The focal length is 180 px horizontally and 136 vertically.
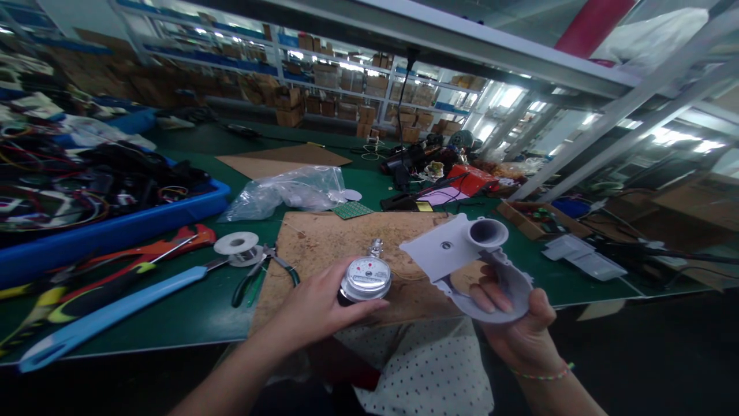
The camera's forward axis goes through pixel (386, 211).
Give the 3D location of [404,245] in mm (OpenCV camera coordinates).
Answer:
(21, 52, 204)

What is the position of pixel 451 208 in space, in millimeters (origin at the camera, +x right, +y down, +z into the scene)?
(224, -16, 614)

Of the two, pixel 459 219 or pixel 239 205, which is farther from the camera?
pixel 239 205

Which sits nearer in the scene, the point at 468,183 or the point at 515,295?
the point at 515,295

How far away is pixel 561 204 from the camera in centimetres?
74.8

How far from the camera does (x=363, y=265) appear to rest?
0.844 ft

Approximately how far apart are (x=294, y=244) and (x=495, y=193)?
764 mm

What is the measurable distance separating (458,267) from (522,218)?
523 millimetres

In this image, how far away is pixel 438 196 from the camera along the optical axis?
64.9 centimetres

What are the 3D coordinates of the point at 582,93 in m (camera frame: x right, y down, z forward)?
(0.695, -0.552, 0.631)

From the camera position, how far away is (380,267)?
25.9 cm

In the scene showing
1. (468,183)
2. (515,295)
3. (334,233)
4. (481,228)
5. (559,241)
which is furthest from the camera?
(468,183)

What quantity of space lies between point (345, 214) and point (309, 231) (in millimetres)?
102

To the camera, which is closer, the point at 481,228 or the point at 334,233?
the point at 481,228

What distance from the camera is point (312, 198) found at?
1.514 feet

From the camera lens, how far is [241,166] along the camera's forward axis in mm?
570

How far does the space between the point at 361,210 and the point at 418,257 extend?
306mm

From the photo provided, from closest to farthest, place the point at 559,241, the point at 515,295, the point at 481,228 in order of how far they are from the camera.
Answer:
the point at 481,228
the point at 515,295
the point at 559,241

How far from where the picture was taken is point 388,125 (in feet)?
12.850

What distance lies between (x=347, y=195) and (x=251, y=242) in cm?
31.1

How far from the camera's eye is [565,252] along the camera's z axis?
466 mm

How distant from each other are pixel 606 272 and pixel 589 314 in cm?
81.1

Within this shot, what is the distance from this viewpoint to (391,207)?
0.516 m
